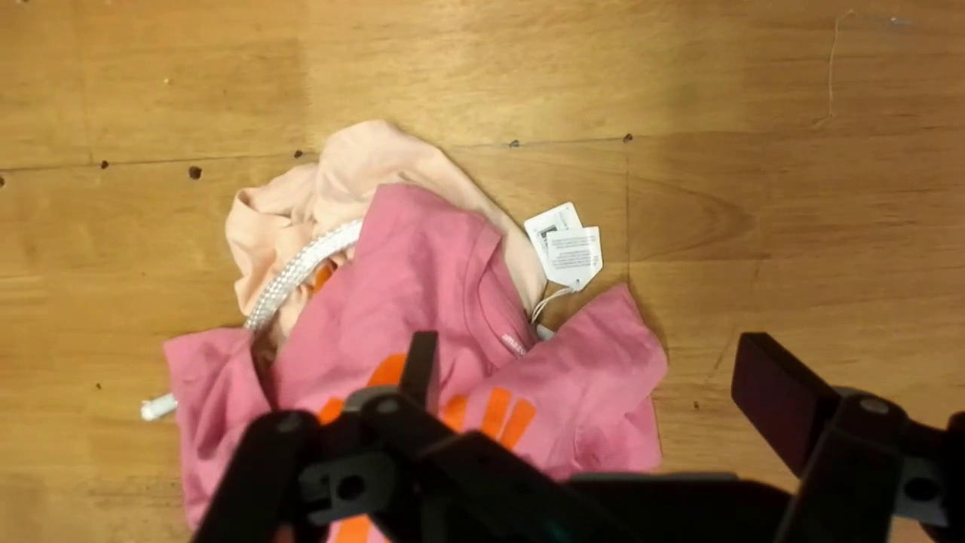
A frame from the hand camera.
[request] I'd like to know the width of the white label near [574, 253].
[reply] 1.3 inches
